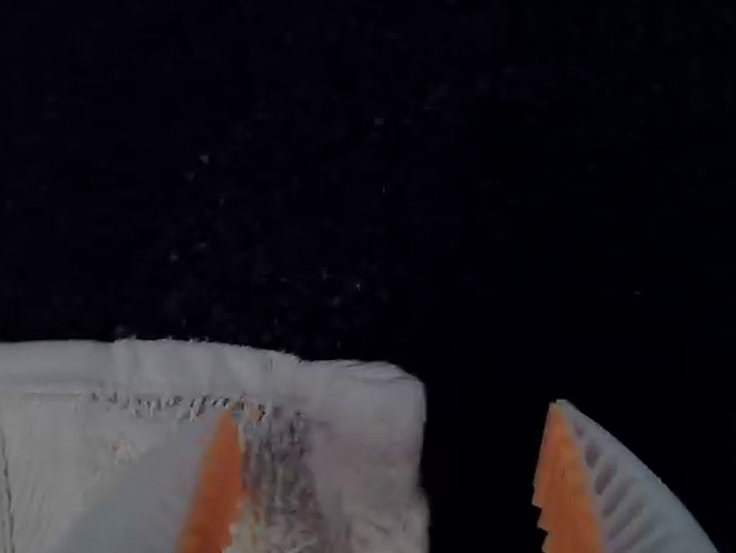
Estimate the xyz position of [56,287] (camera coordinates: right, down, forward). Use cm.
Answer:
(-5.5, 0.2, 12.9)

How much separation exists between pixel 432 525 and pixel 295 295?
4.0 cm

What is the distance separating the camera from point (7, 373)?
0.435ft

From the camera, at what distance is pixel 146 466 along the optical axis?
108mm

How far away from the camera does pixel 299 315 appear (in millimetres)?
117

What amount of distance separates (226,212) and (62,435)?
53 millimetres

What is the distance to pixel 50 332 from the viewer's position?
12.9 cm

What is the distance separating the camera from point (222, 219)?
4.74 inches

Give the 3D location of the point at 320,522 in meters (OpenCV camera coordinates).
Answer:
(-0.007, 0.038, 0.119)

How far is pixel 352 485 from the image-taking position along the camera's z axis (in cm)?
11.7

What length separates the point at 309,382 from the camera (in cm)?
11.8

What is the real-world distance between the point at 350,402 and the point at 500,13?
0.202ft

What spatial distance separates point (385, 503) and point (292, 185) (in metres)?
0.05

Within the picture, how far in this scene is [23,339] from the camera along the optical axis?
13.1 cm

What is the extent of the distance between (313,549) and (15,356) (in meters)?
0.07

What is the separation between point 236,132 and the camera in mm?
120

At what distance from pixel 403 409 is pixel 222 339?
30 mm

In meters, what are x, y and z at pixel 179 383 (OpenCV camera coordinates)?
(-0.031, 0.017, 0.124)
